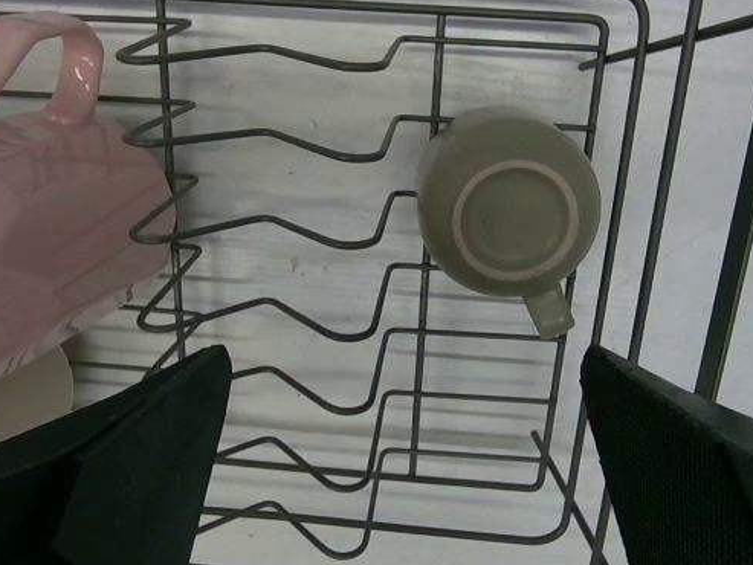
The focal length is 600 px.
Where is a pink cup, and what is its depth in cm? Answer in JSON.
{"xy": [25, 202], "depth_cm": 17.3}
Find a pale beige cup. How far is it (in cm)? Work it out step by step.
Position in the image: (507, 187)
Edges: (467, 286), (566, 135)
Apparent size = sqrt((566 - 467)**2 + (286 - 135)**2) = 181 px
True size ~ 5.9 cm
Distance from the camera = focal length * true size / apparent size = 600 * 5.9 / 181 = 19.6 cm
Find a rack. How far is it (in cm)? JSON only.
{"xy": [185, 316], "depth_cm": 29.3}
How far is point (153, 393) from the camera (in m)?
0.11
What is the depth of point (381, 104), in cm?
26.1
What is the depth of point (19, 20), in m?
0.18
